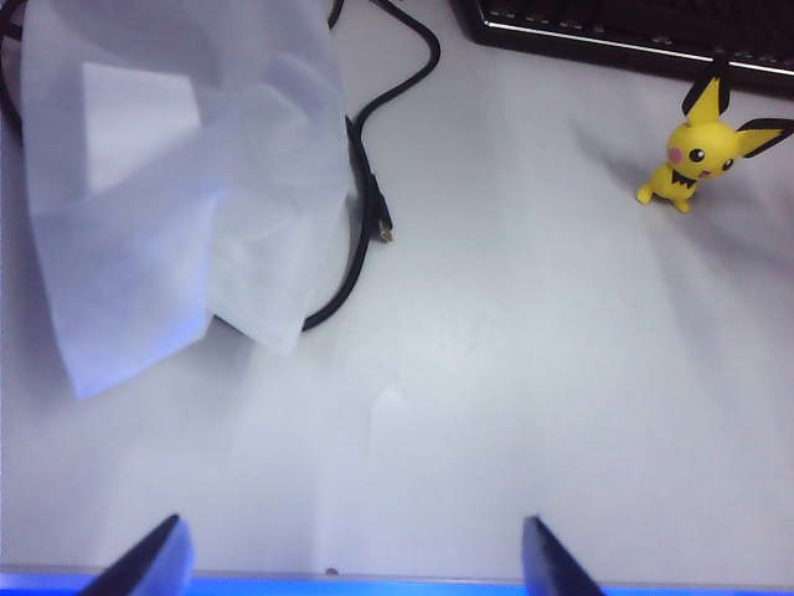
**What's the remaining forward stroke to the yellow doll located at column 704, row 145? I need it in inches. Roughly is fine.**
Approximately 8 in.

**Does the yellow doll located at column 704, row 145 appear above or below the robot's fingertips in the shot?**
Above.

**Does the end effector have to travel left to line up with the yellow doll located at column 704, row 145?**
No.

